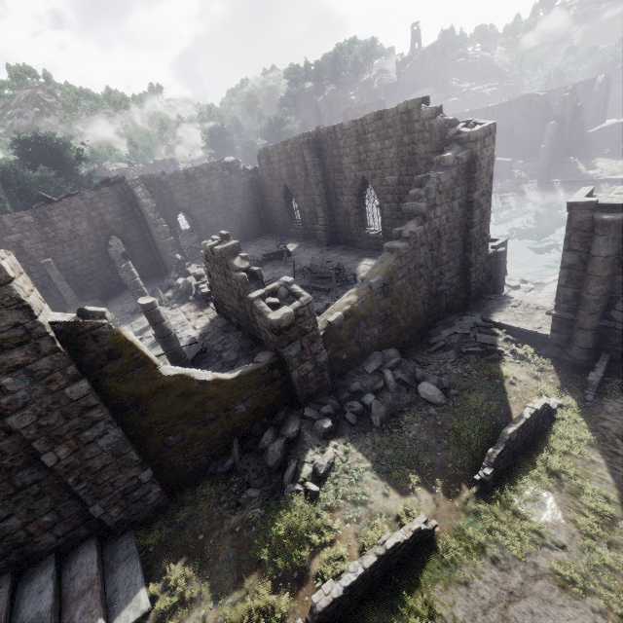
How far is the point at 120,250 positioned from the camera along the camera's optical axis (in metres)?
33.7

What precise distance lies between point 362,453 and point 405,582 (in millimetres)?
3063

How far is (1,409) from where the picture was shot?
224 inches

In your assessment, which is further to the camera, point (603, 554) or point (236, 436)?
point (236, 436)

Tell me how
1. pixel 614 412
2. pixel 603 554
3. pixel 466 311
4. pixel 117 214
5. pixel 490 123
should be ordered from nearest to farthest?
1. pixel 603 554
2. pixel 614 412
3. pixel 490 123
4. pixel 466 311
5. pixel 117 214

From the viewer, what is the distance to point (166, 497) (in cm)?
813

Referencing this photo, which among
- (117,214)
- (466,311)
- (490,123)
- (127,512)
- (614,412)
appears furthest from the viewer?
(117,214)

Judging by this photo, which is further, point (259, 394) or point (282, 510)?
point (259, 394)

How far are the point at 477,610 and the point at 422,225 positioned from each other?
10.5 meters

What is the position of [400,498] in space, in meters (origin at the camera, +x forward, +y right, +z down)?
(7.45, 2.13, 4.48)

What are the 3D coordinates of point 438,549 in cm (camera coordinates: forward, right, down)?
(632, 258, 483)

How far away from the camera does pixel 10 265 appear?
5613 millimetres

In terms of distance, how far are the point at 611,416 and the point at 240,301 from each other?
11610mm

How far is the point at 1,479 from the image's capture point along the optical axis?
246 inches

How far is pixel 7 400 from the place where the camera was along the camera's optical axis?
225 inches

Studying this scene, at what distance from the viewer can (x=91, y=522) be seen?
24.5 ft

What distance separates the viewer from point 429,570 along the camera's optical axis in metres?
6.02

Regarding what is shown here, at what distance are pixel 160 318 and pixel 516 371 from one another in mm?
12263

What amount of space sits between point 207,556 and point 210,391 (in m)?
3.63

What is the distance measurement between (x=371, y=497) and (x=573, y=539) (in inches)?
155

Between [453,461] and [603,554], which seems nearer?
[603,554]

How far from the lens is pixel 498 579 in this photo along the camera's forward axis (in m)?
5.65

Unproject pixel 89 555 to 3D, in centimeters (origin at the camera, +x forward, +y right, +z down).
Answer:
(718, -513, 562)
